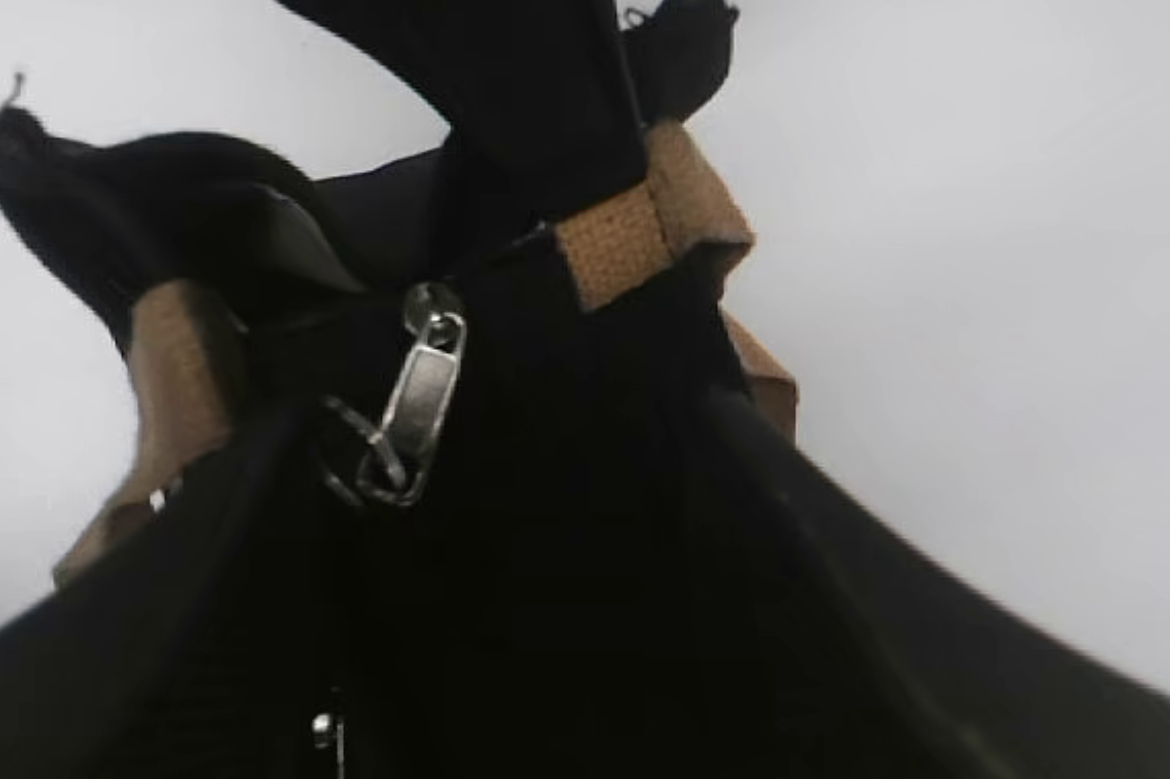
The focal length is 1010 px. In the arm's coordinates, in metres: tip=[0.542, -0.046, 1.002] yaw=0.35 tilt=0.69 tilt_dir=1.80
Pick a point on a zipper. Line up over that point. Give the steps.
Zipper: pixel (420, 391)
Where the gripper would land: (484, 492)
Gap right in the image: about -0.010 m
Gap up in the image: about 0.014 m
Image right, in the arm's axes = (cos(yaw), sin(yaw)) = (cos(0.35), sin(0.35)) = (0.939, 0.343)
Image up, in the arm's axes = (-sin(yaw), cos(yaw)) = (-0.343, 0.939)
Move = gap right * image right + gap up * image up = -0.010 * (0.939, 0.343) + 0.014 * (-0.343, 0.939) = (-0.014, 0.010) m
Goal = tip + move = (0.542, -0.046) + (-0.014, 0.010) = (0.528, -0.036) m
Length of the move = sqrt((-0.014)^2 + 0.010^2) = 0.017 m
Lined up to begin with (within 0.02 m)? 0.017 < 0.02, so yes
